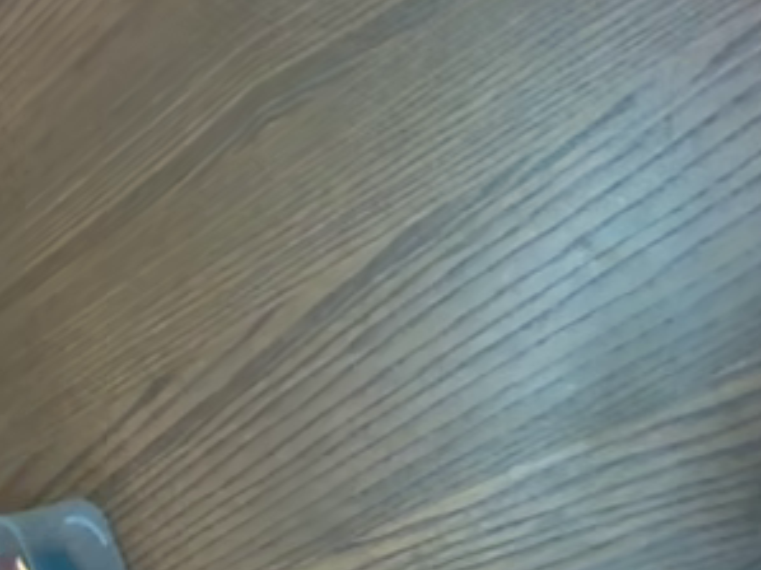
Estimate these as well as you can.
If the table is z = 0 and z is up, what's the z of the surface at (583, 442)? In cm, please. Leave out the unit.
0.0

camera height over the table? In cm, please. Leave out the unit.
37.4

